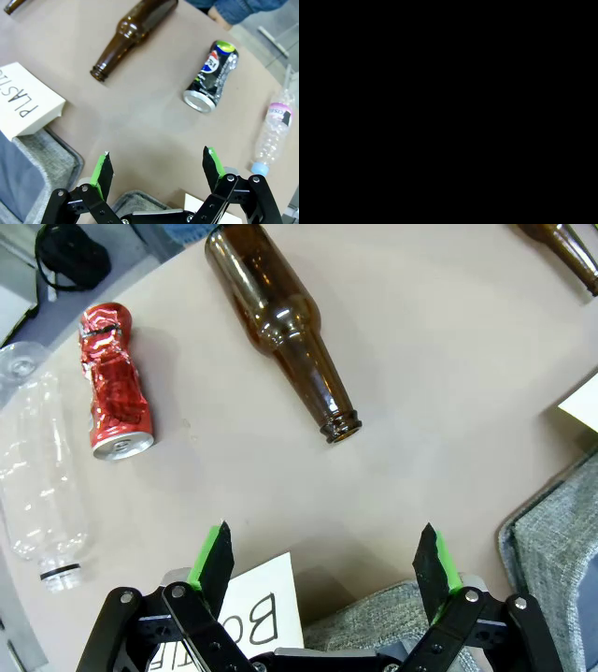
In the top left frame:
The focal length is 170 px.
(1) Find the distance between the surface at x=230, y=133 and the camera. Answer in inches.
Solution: 8.9 in
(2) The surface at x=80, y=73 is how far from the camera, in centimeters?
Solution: 20.9 cm
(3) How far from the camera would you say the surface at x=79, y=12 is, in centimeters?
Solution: 22.3 cm
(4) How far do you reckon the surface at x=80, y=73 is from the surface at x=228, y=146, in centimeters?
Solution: 22.8 cm
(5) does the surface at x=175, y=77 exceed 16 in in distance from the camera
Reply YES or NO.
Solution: NO
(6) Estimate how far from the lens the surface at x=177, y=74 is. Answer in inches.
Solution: 9.1 in
